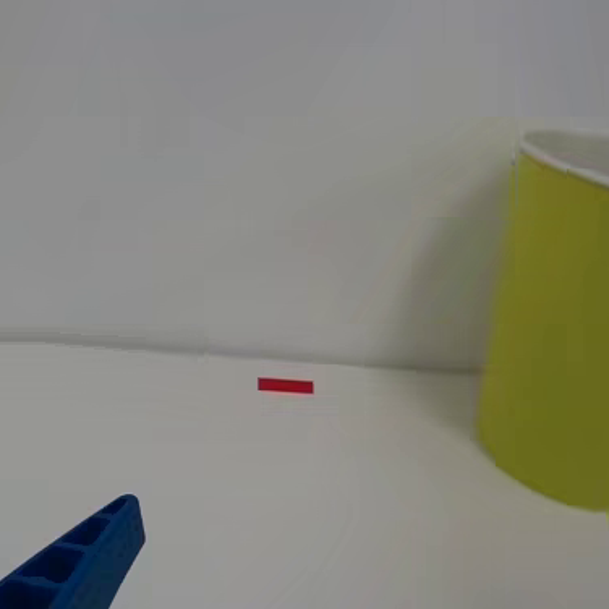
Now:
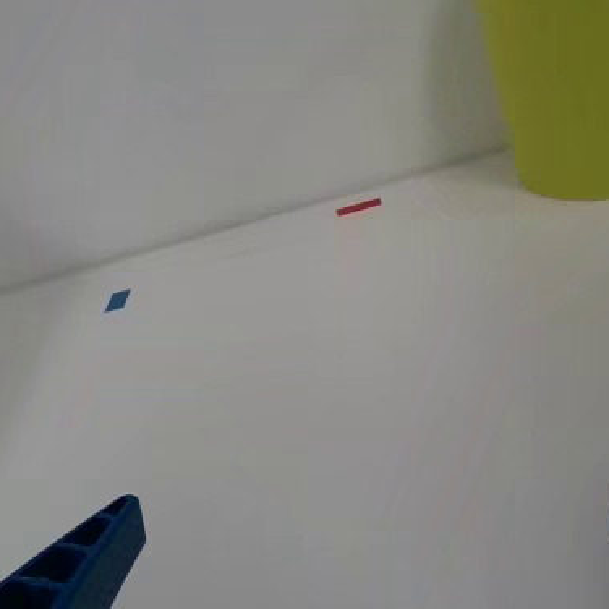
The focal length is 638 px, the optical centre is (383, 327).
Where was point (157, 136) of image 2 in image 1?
[76, 219]
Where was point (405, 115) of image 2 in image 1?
[375, 303]
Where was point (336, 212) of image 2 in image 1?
[256, 380]
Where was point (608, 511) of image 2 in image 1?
out of view
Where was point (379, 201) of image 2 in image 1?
[312, 388]
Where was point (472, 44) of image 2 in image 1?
[473, 261]
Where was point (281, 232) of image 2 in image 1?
[183, 384]
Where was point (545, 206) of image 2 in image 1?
[498, 485]
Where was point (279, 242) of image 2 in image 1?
[177, 400]
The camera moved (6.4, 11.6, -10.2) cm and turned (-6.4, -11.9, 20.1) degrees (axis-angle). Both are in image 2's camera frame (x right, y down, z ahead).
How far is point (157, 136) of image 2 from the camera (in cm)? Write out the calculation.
In image 1: (76, 219)
Lens distortion: small
Without the rotation = (76, 219) rotated by (6.4, 11.9, -20.1) degrees = (192, 241)
Disparity in y = 241 − 136 = 105 px
Pixels from centre = 241 − 327 = -86 px
Depth = (focal length × move down − pixels from centre × move ahead) ÷ disparity = (638 × 11.6 − (-86) × (-10.2)) ÷ 105 = (7400.8 − 877.2) ÷ 105 = 6523.6 ÷ 105 = 62.1 cm
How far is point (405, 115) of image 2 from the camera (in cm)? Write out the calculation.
In image 1: (375, 303)
Lens distortion: small
Without the rotation = (375, 303) rotated by (6.4, 11.9, -20.1) degrees = (486, 212)
Disparity in y = 212 − 115 = 97 px
Pixels from centre = 212 − 327 = -115 px
Depth = (focal length × move down − pixels from centre × move ahead) ÷ disparity = (638 × 11.6 − (-115) × (-10.2)) ÷ 97 = (7400.8 − 1173) ÷ 97 = 6227.8 ÷ 97 = 64.2 cm
